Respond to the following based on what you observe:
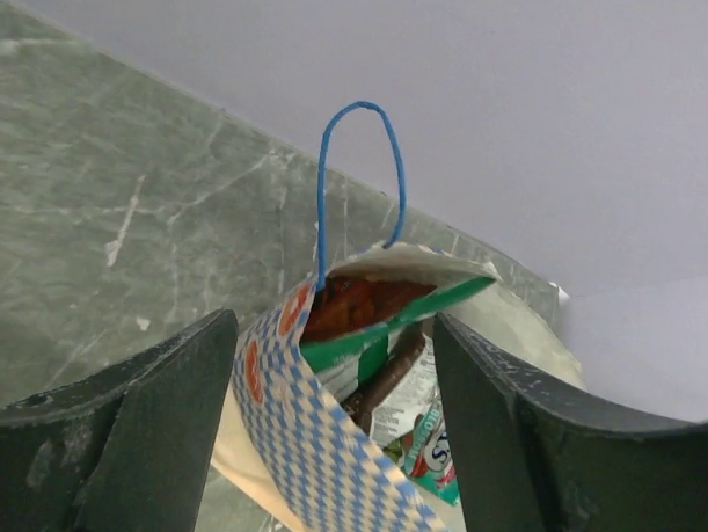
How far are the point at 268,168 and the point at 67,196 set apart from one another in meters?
0.229

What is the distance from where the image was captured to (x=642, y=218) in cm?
67.0

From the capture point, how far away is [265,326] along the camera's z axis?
34.2 centimetres

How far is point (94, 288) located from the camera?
427 mm

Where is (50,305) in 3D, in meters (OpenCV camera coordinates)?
(-0.272, 0.035, 0.402)

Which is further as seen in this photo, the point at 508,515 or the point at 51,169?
the point at 51,169

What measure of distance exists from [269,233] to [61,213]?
219 millimetres

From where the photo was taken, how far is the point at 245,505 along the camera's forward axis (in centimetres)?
46.7

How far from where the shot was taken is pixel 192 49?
482mm

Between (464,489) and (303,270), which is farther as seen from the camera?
(303,270)

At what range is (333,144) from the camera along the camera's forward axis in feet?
2.011

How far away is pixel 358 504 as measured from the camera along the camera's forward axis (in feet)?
1.046

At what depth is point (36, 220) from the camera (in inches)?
16.14

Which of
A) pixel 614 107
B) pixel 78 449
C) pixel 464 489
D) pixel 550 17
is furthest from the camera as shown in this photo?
pixel 614 107

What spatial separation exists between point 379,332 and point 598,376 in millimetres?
742

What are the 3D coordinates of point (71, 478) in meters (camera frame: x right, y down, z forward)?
(-0.040, 0.030, 0.063)

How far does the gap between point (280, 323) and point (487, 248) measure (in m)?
0.600

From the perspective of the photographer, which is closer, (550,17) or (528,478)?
(528,478)

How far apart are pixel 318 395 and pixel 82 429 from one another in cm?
22.2

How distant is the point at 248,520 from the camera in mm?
466

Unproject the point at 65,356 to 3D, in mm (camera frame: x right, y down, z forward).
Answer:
(-258, 81, 401)

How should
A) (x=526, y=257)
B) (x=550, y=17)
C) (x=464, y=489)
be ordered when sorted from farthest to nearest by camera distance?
(x=526, y=257) → (x=550, y=17) → (x=464, y=489)

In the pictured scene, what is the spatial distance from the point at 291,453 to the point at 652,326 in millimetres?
777
